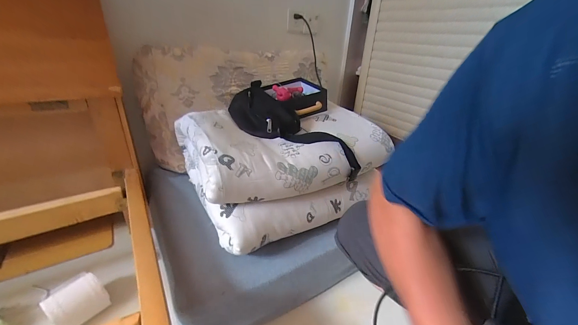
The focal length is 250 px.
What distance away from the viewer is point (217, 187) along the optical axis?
51.3cm

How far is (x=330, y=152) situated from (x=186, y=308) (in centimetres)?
50.2

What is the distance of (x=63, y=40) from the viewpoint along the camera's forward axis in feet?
1.943

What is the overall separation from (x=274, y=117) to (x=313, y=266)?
43.5 cm

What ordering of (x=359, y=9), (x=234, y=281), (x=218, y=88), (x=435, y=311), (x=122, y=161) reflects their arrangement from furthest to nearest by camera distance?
(x=359, y=9) → (x=218, y=88) → (x=122, y=161) → (x=234, y=281) → (x=435, y=311)

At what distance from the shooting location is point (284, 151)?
64.8 centimetres

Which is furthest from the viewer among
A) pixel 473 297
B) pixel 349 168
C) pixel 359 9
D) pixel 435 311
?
pixel 359 9

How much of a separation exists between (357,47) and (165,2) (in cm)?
85.3

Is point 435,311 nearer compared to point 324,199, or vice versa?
point 435,311

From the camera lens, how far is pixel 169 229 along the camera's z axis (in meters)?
0.744

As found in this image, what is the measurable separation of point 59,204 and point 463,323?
86.2cm

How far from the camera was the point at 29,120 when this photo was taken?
0.623m

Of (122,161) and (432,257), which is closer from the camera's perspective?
(432,257)

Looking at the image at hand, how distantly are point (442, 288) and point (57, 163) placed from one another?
0.972 meters

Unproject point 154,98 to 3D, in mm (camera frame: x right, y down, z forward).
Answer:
(-430, -206, 789)

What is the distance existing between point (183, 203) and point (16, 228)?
37.5 centimetres

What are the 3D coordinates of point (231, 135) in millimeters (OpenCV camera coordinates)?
(-150, -70, 649)

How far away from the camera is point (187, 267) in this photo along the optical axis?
609mm

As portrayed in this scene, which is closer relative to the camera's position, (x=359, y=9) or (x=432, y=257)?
(x=432, y=257)

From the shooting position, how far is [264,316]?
63.4 cm

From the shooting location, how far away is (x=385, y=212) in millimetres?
363

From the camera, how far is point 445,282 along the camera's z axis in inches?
11.80

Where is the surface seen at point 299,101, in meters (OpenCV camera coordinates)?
(0.032, -0.190, 0.768)
